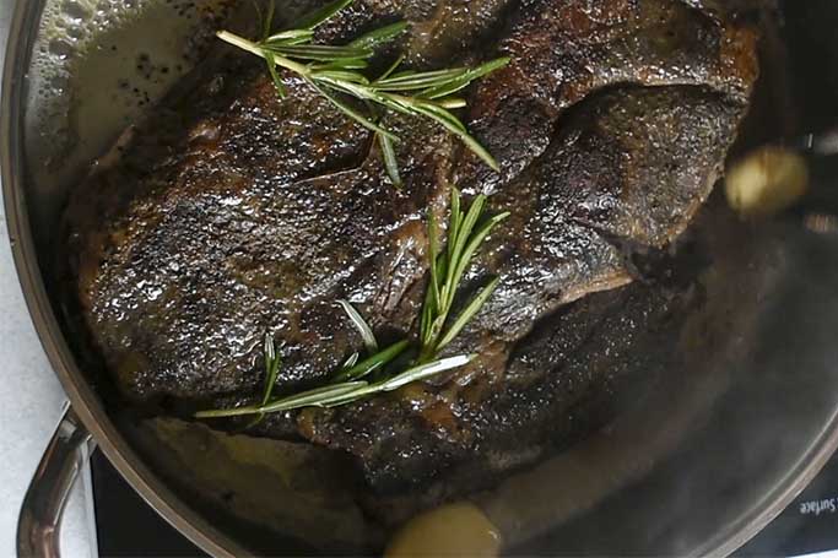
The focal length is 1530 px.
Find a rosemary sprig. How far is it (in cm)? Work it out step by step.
Pixel: (428, 328)
Endpoints: (249, 423), (507, 215)
Size in pixels = √((507 − 249)² + (423 − 215)²) = 331 px
True size ≈ 9.9 cm
Distance = focal length × true size / size in pixels = 1530 × 9.9 / 331 = 45.8 cm
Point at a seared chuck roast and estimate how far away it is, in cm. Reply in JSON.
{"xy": [345, 232], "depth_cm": 45.7}
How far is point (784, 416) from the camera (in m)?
0.492
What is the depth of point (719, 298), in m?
0.514
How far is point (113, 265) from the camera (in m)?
0.441
